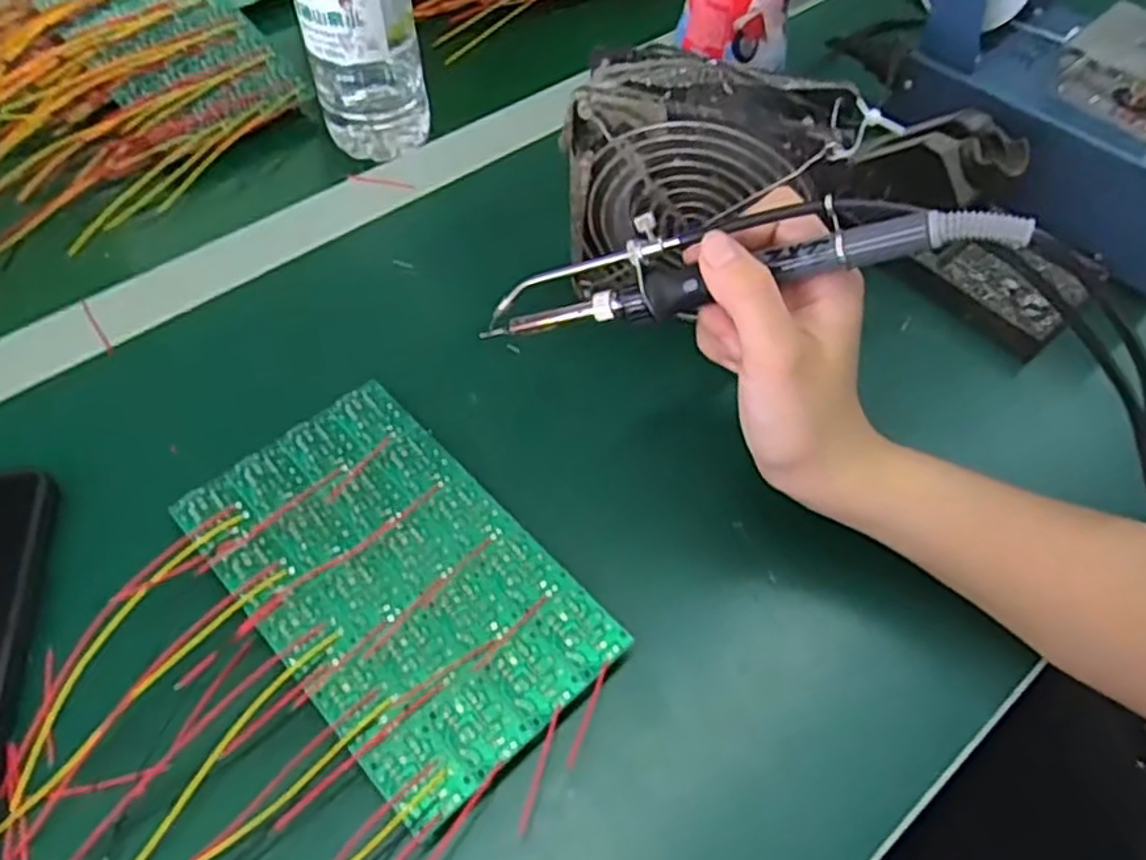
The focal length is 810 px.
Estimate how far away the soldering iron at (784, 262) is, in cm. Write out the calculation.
Edge pixels: (485, 333), (1035, 223)
True size across the line of sight ≈ 21.1 cm
Apparent size = sqrt((1035 - 485)^2 + (333 - 223)^2) = 561 px
Distance = focal length * true size / apparent size = 810 * 21.1 / 561 = 30.5 cm
